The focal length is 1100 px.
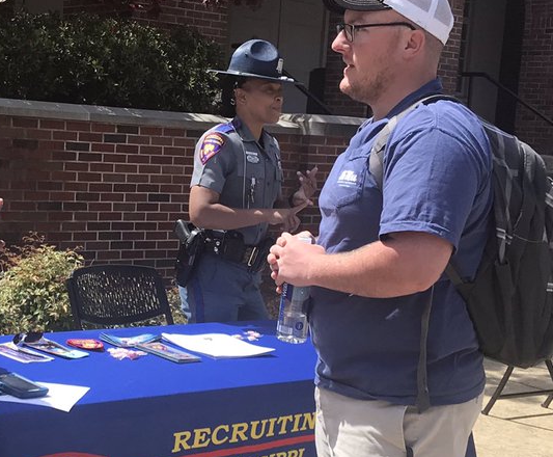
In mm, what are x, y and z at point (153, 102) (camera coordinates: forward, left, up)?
(9189, 1028, 1043)

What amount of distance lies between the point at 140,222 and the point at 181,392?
5708mm

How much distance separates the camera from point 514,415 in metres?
7.03

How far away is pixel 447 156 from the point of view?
2.34m

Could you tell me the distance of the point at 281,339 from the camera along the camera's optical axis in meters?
4.21

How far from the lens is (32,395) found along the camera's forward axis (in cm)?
312

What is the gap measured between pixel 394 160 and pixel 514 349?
1.72ft

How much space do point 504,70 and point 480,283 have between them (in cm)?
1849

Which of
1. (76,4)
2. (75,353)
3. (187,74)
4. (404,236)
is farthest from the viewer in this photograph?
(76,4)

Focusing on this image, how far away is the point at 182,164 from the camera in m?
9.14

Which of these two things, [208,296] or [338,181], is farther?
[208,296]

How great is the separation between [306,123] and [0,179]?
9.96 feet

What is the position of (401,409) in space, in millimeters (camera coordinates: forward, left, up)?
(2475, -281, -409)

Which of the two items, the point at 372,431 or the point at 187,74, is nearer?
the point at 372,431

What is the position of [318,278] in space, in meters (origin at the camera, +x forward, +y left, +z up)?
(2.44, -0.09, -0.11)

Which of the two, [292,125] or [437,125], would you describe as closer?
[437,125]

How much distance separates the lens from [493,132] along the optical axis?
258cm

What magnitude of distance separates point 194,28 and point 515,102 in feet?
29.0

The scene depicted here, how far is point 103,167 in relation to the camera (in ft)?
28.4

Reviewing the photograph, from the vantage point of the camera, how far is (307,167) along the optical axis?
1002 centimetres

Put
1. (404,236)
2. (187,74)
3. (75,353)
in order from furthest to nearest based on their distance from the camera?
(187,74) → (75,353) → (404,236)

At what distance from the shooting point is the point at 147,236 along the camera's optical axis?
29.7ft

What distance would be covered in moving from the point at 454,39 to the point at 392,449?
1362cm
